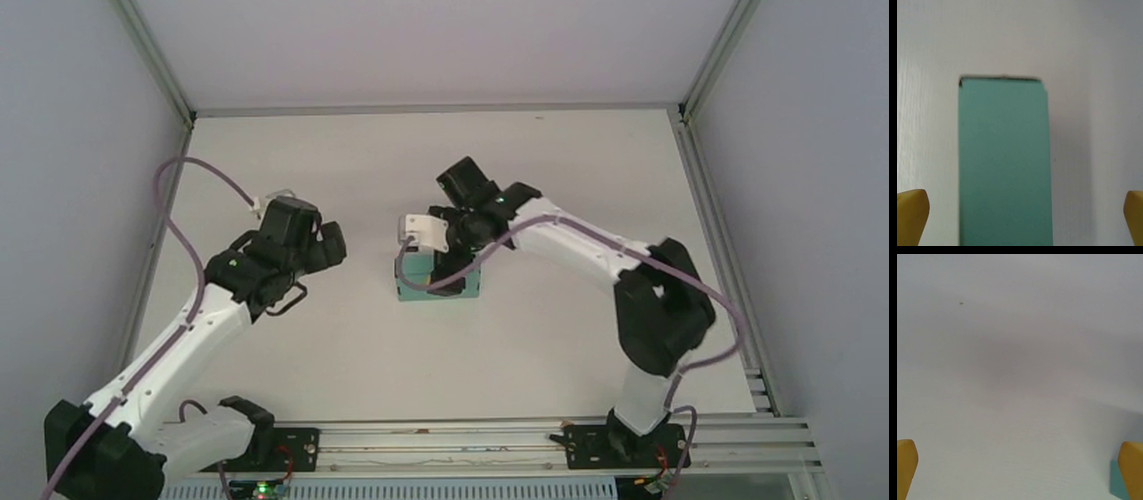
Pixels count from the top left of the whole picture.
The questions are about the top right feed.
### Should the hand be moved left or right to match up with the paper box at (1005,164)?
left

